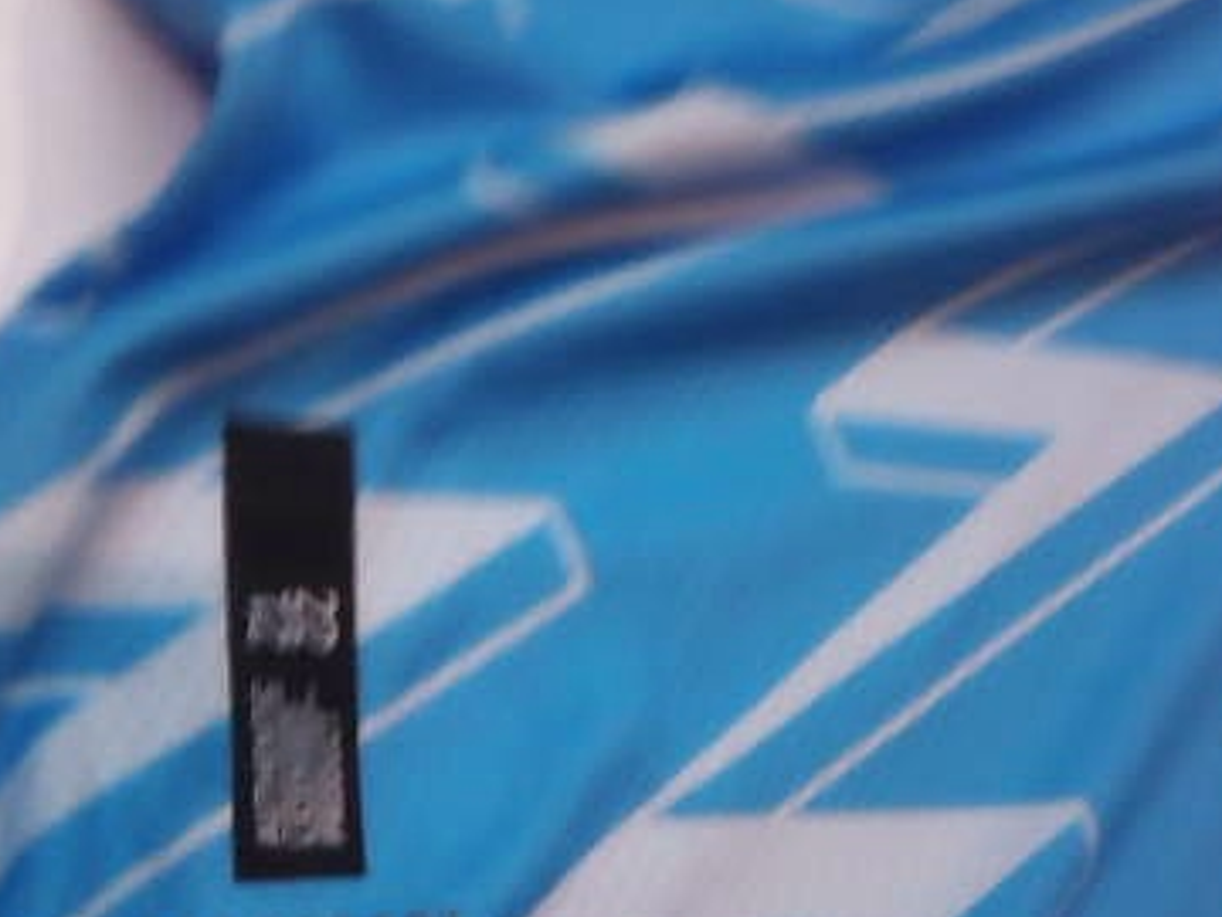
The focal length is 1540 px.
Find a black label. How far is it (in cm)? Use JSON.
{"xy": [297, 677], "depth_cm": 17.6}
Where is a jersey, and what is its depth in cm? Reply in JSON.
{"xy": [846, 500], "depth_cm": 21.8}
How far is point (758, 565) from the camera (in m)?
0.209
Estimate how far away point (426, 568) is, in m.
0.186
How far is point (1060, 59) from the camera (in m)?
0.234
